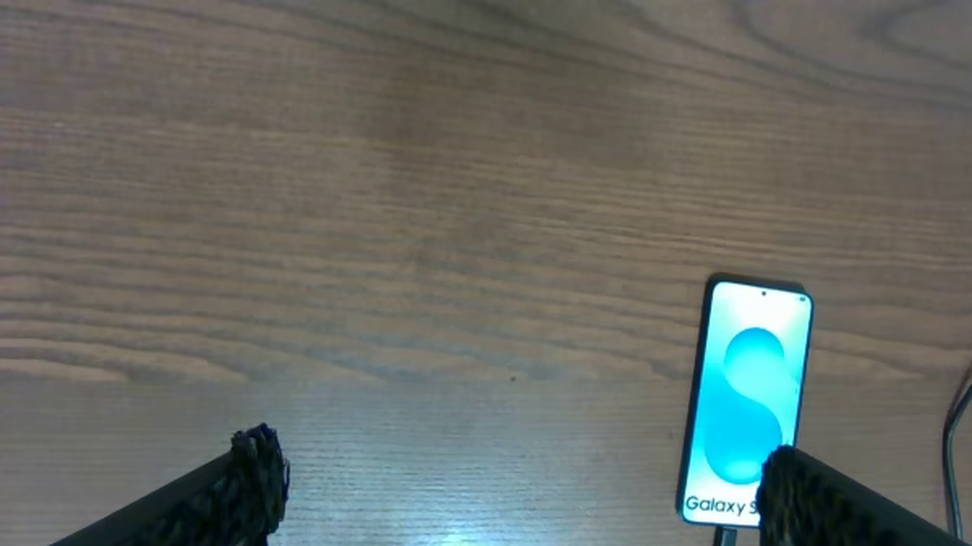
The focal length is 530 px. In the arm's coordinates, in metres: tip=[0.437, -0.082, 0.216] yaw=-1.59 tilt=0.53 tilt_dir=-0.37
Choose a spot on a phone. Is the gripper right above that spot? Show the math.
Phone: pixel (757, 313)
Where the gripper would land: (444, 360)
Error right in the picture ≈ 0.200 m
Error up in the picture ≈ 0.031 m
Picture right, in the arm's axes = (cos(yaw), sin(yaw)) = (cos(-1.59), sin(-1.59)) = (-0.019, -1.000)
Picture up, in the arm's axes = (-sin(yaw), cos(yaw)) = (1.000, -0.019)
Move = error right * picture right + error up * picture up = 0.200 * (-0.019, -1.000) + 0.031 * (1.000, -0.019) = (0.027, -0.201) m
New position = tip + move = (0.437, -0.082) + (0.027, -0.201) = (0.464, -0.283) m
Distance to move = sqrt(0.027^2 + (-0.201)^2) = 0.203 m
Lined up (within 0.02 m)? 0.203 >= 0.02, so no
